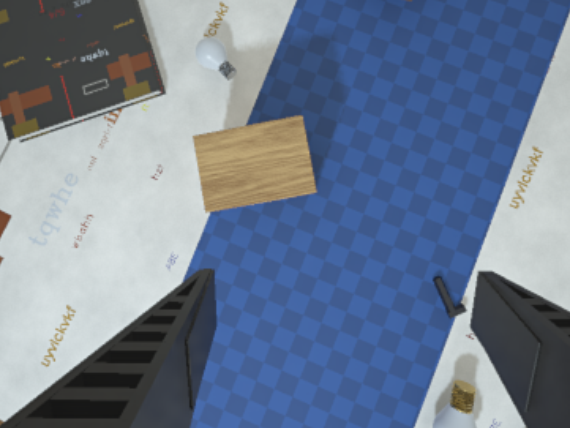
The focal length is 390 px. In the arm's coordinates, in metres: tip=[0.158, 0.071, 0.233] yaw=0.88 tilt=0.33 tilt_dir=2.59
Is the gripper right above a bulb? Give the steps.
Bulb: at (213, 56)
Where the gripper would land: (320, 215)
Error right in the image ≈ -0.089 m
Error up in the image ≈ 0.133 m
Image right, in the arm's axes = (cos(yaw), sin(yaw)) = (cos(0.88), sin(0.88)) = (0.637, 0.771)
Image up, in the arm's axes = (-sin(yaw), cos(yaw)) = (-0.771, 0.637)
Move = error right · image right + error up · image up = -0.089 · (0.637, 0.771) + 0.133 · (-0.771, 0.637) = (-0.159, 0.016) m
New position = tip + move = (0.158, 0.071) + (-0.159, 0.016) = (-0.001, 0.087) m
Distance to move = √((-0.159)² + 0.016²) = 0.160 m
Lined up (within 0.02 m)? 0.160 ≥ 0.02, so no
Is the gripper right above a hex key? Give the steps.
Hex key: at (447, 299)
Where the gripper would land: (320, 215)
Error right in the image ≈ 0.104 m
Error up in the image ≈ -0.066 m
Image right, in the arm's axes = (cos(yaw), sin(yaw)) = (cos(0.88), sin(0.88)) = (0.637, 0.771)
Image up, in the arm's axes = (-sin(yaw), cos(yaw)) = (-0.771, 0.637)
Move = error right · image right + error up · image up = 0.104 · (0.637, 0.771) + (-0.066) · (-0.771, 0.637) = (0.117, 0.038) m
New position = tip + move = (0.158, 0.071) + (0.117, 0.038) = (0.275, 0.109) m
Distance to move = √(0.117² + 0.038²) = 0.123 m
Lined up (within 0.02 m)? 0.123 ≥ 0.02, so no
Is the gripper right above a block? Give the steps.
Block: at (255, 163)
Where the gripper would land: (320, 215)
Error right in the image ≈ -0.045 m
Error up in the image ≈ 0.041 m
Image right, in the arm's axes = (cos(yaw), sin(yaw)) = (cos(0.88), sin(0.88)) = (0.637, 0.771)
Image up, in the arm's axes = (-sin(yaw), cos(yaw)) = (-0.771, 0.637)
Move = error right · image right + error up · image up = -0.045 · (0.637, 0.771) + 0.041 · (-0.771, 0.637) = (-0.060, -0.009) m
New position = tip + move = (0.158, 0.071) + (-0.060, -0.009) = (0.098, 0.062) m
Distance to move = √((-0.060)² + (-0.009)²) = 0.061 m
Lined up (within 0.02 m)? 0.061 ≥ 0.02, so no
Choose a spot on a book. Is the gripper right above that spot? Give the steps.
Book: at (57, 11)
Where the gripper would land: (320, 215)
Error right in the image ≈ -0.231 m
Error up in the image ≈ 0.176 m
Image right, in the arm's axes = (cos(yaw), sin(yaw)) = (cos(0.88), sin(0.88)) = (0.637, 0.771)
Image up, in the arm's axes = (-sin(yaw), cos(yaw)) = (-0.771, 0.637)
Move = error right · image right + error up · image up = -0.231 · (0.637, 0.771) + 0.176 · (-0.771, 0.637) = (-0.283, -0.066) m
New position = tip + move = (0.158, 0.071) + (-0.283, -0.066) = (-0.125, 0.005) m
Distance to move = √((-0.283)² + (-0.066)²) = 0.291 m
Lined up (within 0.02 m)? 0.291 ≥ 0.02, so no
